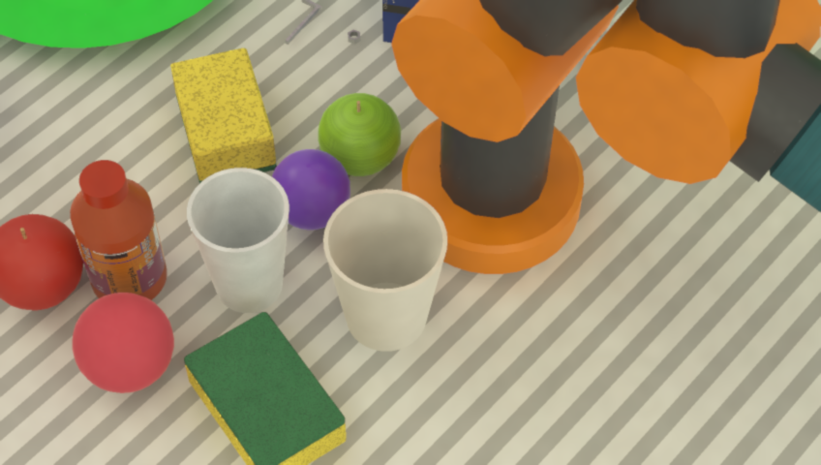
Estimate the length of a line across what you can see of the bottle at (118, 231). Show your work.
Physical span ≈ 5.2 cm
Endpoints: (78, 241), (155, 222)
Apparent span = sqrt((155 - 78)^2 + (241 - 222)^2) = 79 px
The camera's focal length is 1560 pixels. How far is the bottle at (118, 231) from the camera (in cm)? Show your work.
Depth = focal length * physical span / apparent span = 1560 * 5.2 / 79 = 102.7 cm
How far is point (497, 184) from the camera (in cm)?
105.7
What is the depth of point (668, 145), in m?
0.879
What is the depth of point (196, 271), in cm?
110.5
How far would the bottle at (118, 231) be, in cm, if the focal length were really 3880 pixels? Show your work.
Depth = focal length * physical span / apparent span = 3880 * 5.2 / 79 = 255.4 cm
